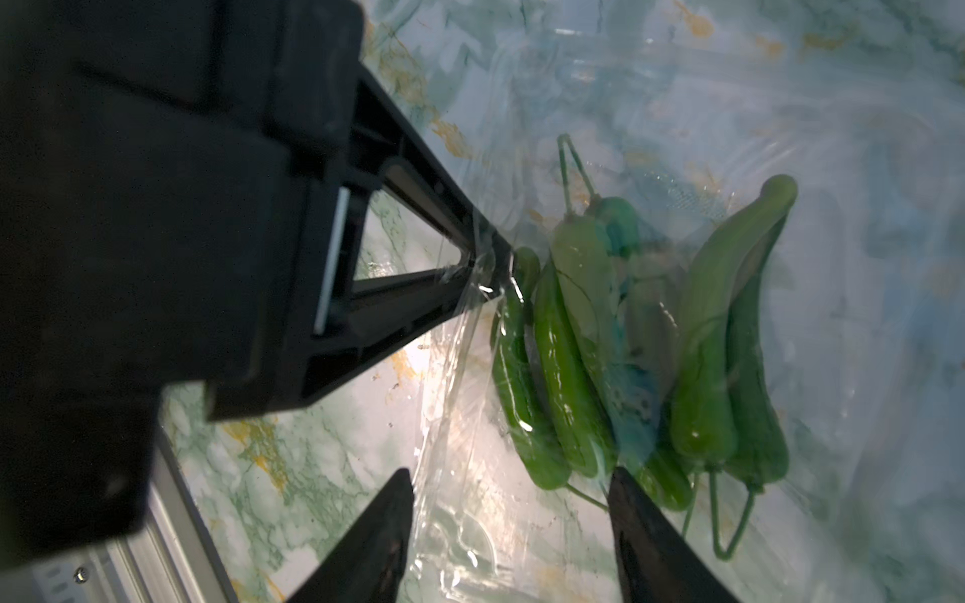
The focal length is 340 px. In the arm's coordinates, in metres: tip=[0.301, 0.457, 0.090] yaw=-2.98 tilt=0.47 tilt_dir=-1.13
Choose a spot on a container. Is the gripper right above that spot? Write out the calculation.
Container: at (681, 122)
Going straight down, the gripper lands at: (514, 425)
Offset right in the image: about 0.071 m
Offset up in the image: about 0.124 m
Image right, in the arm's axes = (cos(yaw), sin(yaw)) = (cos(-2.98), sin(-2.98)) = (-0.987, -0.161)
Image up, in the arm's axes = (-sin(yaw), cos(yaw)) = (0.161, -0.987)
Move = offset right * image right + offset up * image up = 0.071 * (-0.987, -0.161) + 0.124 * (0.161, -0.987) = (-0.050, -0.134) m
New position = tip + move = (0.301, 0.457) + (-0.050, -0.134) = (0.251, 0.323) m
Distance to move = sqrt((-0.050)^2 + (-0.134)^2) = 0.143 m
Lined up (within 0.02 m)? 0.143 >= 0.02, so no
